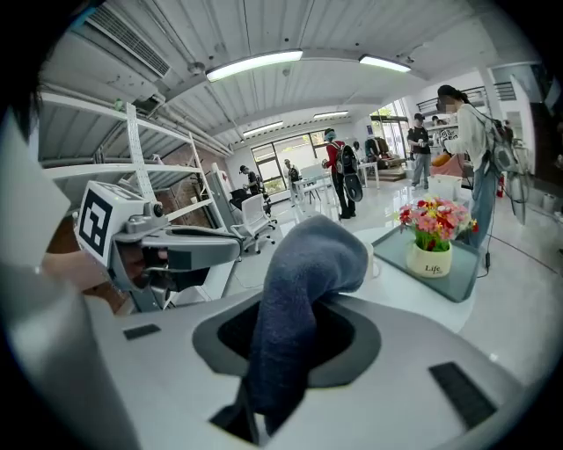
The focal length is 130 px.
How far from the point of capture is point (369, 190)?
3040 mm

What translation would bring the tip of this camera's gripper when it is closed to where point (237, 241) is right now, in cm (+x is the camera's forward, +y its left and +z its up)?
(2.7, 4.2, 3.5)

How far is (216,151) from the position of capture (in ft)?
11.246

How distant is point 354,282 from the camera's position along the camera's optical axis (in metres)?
0.096

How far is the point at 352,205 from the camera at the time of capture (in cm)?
209.3

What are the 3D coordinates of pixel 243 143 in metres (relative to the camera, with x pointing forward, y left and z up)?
(4.034, 1.405, 2.757)

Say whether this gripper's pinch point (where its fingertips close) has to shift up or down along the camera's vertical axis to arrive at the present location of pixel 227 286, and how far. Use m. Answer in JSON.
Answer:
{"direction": "down", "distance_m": 0.729}

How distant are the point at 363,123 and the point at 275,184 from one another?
3977mm

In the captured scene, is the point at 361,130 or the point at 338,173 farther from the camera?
the point at 361,130

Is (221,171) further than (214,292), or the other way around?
(221,171)

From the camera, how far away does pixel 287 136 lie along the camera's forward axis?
4.073 metres

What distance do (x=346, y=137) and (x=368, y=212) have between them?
144.95 inches

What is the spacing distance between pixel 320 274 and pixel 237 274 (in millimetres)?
1861

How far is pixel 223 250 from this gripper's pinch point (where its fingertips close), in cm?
6.3

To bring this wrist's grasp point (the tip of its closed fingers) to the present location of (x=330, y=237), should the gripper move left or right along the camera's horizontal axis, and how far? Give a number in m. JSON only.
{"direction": "right", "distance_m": 0.041}

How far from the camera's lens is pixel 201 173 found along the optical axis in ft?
4.885

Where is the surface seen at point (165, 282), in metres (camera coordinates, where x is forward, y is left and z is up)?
(0.119, 0.140, -0.069)

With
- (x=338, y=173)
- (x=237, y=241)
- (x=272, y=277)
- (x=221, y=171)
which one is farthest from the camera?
(x=221, y=171)

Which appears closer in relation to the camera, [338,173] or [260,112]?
[338,173]

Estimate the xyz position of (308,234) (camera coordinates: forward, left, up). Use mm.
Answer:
(97, -18, -7)

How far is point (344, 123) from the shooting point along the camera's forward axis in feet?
12.990

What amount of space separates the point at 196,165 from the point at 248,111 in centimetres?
223.0

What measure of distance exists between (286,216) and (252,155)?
2643mm

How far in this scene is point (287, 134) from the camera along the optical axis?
4.064m

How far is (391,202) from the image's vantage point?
2090mm

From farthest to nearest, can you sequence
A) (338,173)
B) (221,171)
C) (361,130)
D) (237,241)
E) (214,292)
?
(361,130)
(221,171)
(338,173)
(214,292)
(237,241)

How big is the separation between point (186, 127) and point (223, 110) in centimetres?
87.9
